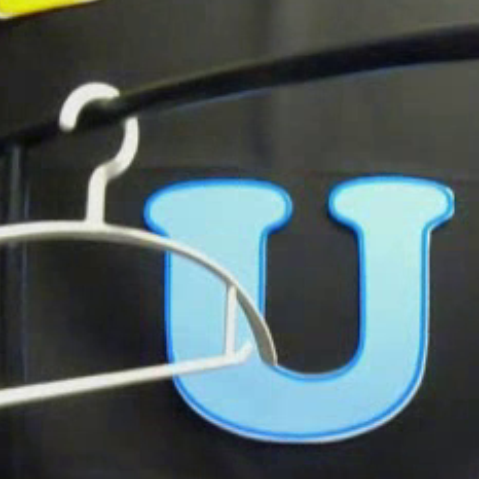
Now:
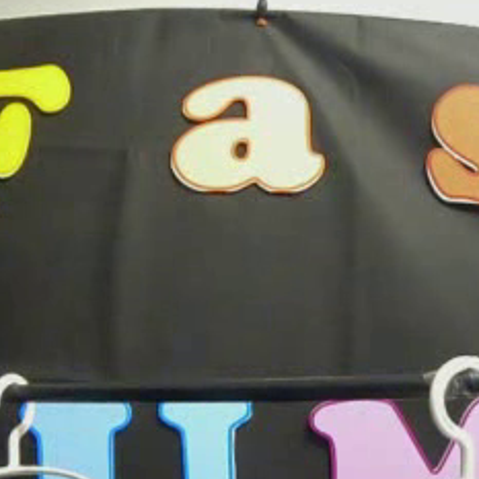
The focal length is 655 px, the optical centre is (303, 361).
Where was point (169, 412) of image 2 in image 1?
[343, 203]
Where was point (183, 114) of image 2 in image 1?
out of view
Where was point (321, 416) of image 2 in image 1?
out of view
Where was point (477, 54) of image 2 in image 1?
out of view
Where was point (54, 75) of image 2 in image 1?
out of view
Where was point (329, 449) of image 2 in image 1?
out of view
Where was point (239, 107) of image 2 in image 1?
out of view
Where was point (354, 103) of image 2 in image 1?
out of view
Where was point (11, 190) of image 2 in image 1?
out of view
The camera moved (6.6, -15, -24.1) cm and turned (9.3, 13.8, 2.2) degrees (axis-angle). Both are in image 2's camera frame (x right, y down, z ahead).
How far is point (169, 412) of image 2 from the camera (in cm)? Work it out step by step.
Match in image 1: (343, 203)
Lens distortion: too large to triangulate
Estimated depth ≈ 92.5 cm
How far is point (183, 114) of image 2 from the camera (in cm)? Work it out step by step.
Match in image 1: out of view, so can't triangulate
Estimated depth ≈ 98.9 cm
